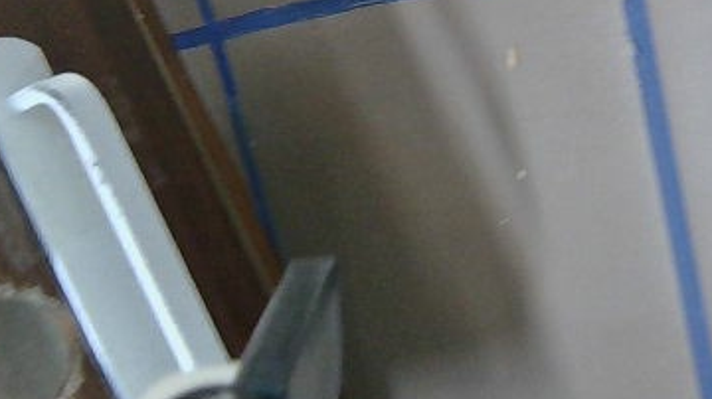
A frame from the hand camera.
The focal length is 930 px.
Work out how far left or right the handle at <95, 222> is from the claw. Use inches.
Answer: left: 5.9 in
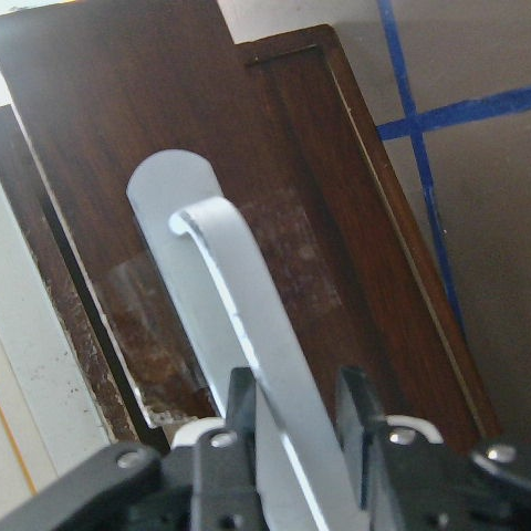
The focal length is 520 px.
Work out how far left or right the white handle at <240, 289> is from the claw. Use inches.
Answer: left: 0.7 in
